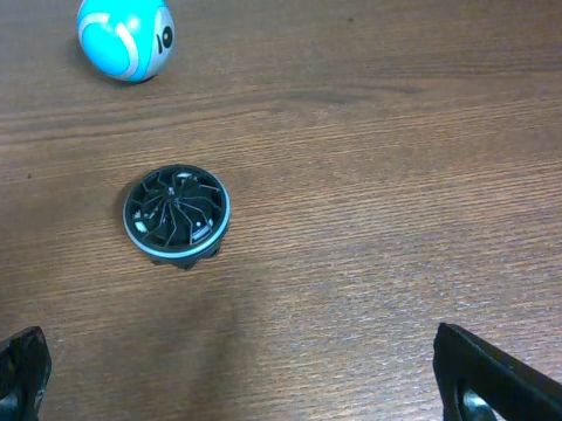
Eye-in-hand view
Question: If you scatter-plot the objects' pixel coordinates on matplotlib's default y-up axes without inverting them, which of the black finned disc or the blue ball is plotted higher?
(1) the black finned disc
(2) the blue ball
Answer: (1)

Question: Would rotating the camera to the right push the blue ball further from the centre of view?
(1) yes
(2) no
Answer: (1)

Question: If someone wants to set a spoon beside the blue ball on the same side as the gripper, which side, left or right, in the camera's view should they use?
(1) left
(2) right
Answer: (2)

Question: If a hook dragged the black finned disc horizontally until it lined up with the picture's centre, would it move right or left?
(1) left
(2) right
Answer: (2)

